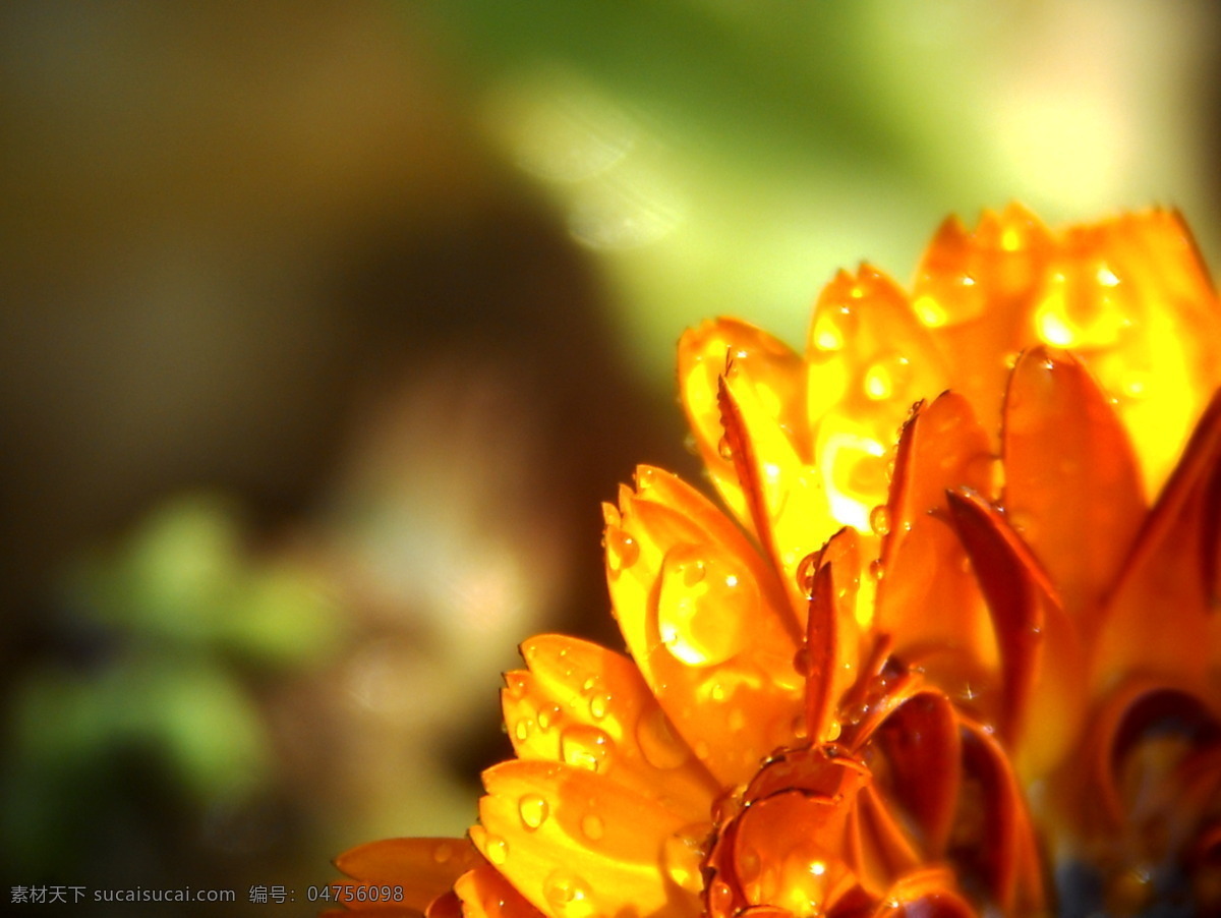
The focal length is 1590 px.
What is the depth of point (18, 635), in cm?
8.1
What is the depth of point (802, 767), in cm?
5.7
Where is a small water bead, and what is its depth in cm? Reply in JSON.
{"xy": [704, 606], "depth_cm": 6.3}
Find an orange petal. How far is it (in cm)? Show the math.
Location: (706, 625)
Opposite edges: (642, 471), (759, 759)
Span in pixels = sqrt((759 - 642)^2 + (759 - 471)^2) = 311 px
Actual span ≈ 1.2 cm
Depth = focal length * actual span / span in pixels = 1590 * 1.2 / 311 = 6.1 cm
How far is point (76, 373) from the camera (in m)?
0.083
